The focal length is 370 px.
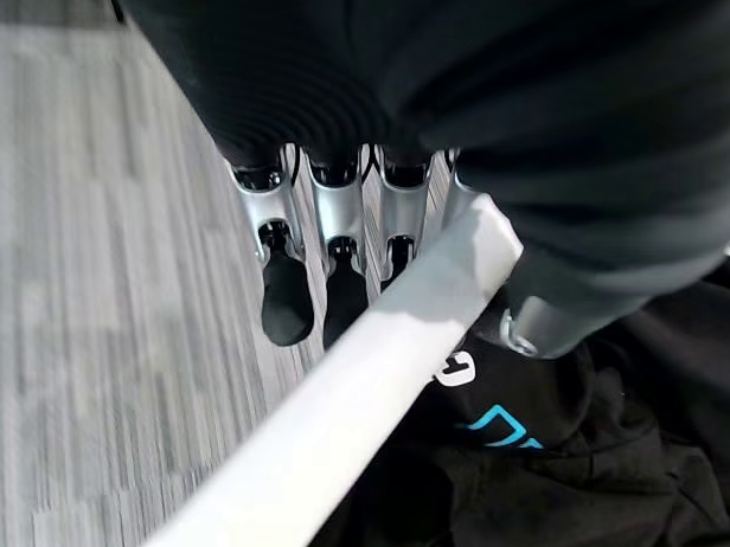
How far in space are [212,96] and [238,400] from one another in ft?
2.367

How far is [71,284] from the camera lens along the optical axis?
2.271 feet

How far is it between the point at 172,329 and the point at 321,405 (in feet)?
2.405

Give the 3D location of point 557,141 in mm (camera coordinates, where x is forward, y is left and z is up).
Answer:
(50, -26, 18)

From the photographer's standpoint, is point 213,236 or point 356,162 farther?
point 213,236

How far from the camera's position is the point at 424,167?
0.117m

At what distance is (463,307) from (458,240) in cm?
1.8

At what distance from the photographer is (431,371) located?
0.099 m

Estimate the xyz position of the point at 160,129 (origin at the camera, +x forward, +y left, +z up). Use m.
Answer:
(0.882, 0.461, 0.323)

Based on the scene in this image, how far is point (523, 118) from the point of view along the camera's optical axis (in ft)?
0.165

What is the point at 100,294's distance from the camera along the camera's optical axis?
0.702m

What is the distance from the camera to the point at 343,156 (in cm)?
10.7

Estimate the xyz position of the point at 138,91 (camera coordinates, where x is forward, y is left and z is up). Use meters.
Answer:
(0.901, 0.520, 0.415)

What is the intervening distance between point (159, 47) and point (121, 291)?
777 mm

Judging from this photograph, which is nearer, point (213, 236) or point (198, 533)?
point (198, 533)

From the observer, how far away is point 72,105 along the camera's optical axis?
832mm

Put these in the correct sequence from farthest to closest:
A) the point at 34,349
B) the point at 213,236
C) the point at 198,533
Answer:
the point at 213,236 → the point at 34,349 → the point at 198,533

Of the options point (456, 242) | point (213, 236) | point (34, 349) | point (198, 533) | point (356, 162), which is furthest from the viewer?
point (213, 236)

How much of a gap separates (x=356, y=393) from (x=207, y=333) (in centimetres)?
72.5

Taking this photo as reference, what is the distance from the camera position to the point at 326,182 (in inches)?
5.21

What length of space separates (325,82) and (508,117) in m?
0.035

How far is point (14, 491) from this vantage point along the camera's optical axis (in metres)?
0.552

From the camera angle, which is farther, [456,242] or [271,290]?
[271,290]
